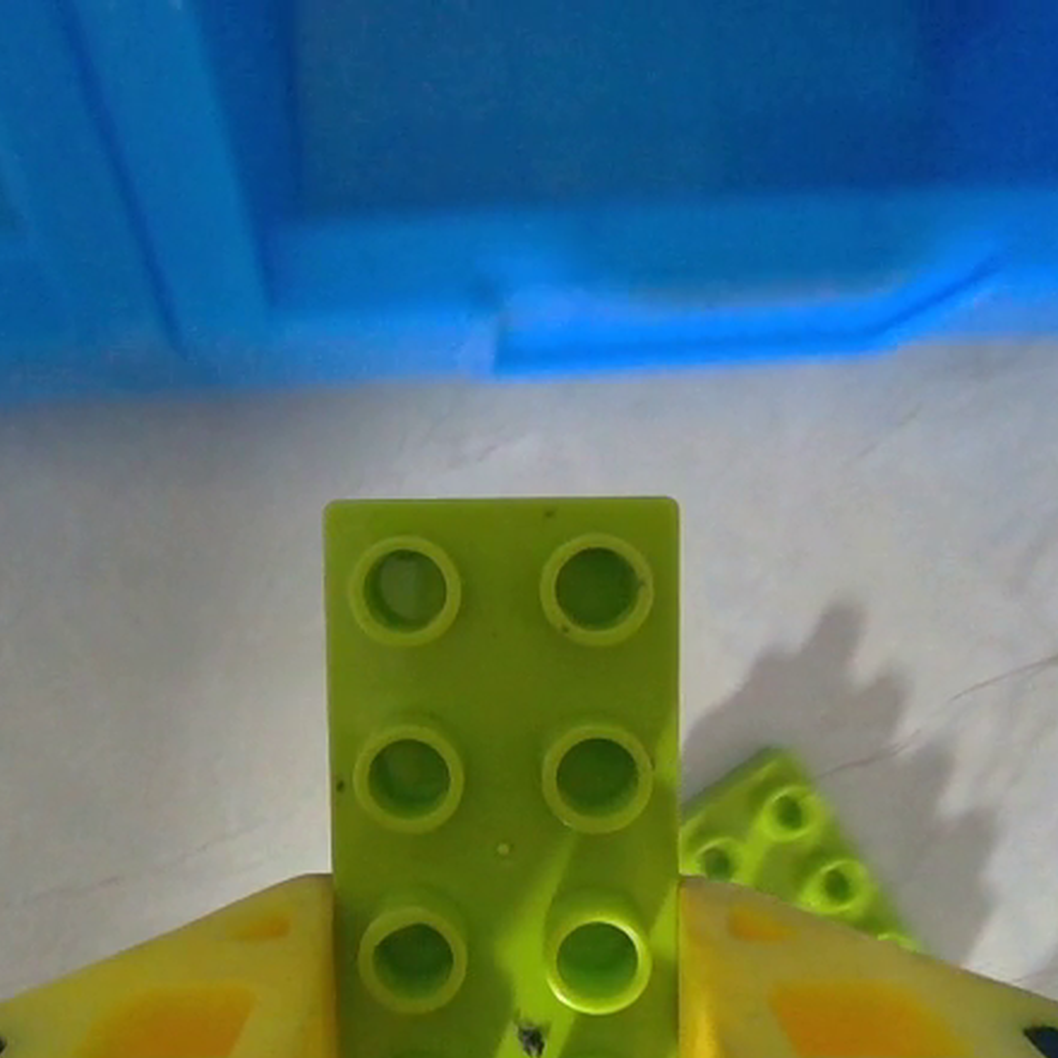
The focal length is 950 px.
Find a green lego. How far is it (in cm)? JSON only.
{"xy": [500, 629], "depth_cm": 8.2}
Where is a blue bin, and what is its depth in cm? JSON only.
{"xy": [89, 193], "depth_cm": 10.5}
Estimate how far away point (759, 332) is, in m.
0.154
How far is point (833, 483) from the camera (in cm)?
18.6
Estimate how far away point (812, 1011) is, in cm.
7.0
